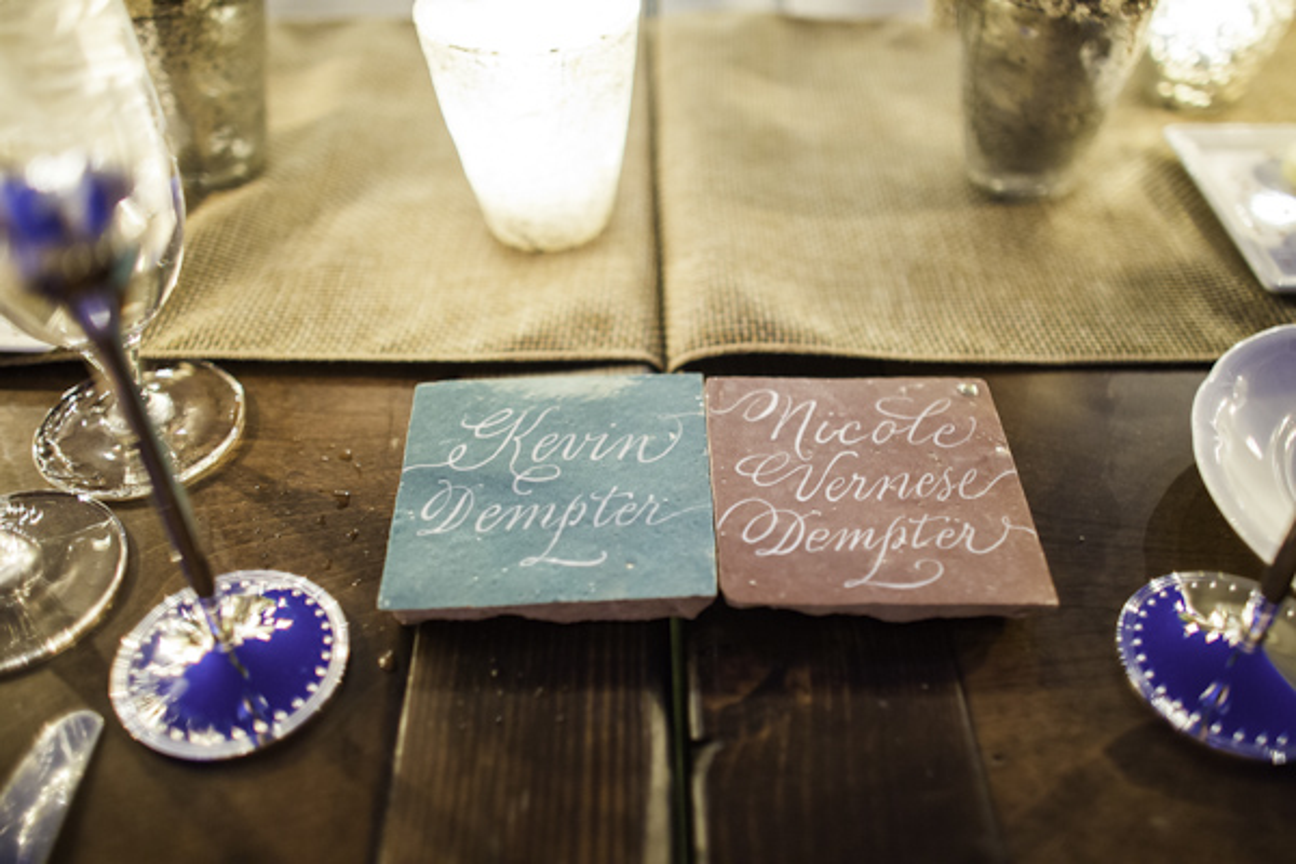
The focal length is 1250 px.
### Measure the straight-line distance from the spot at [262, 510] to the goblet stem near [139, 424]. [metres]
About 0.120 metres.

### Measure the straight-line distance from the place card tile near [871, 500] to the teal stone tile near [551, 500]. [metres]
About 0.101 metres.

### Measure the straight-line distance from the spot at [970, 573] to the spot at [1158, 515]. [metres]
About 0.082 metres.

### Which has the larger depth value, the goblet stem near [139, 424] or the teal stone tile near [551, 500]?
The teal stone tile is further.

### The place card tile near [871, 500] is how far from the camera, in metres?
The place card tile near [871, 500] sits about 0.395 metres away.

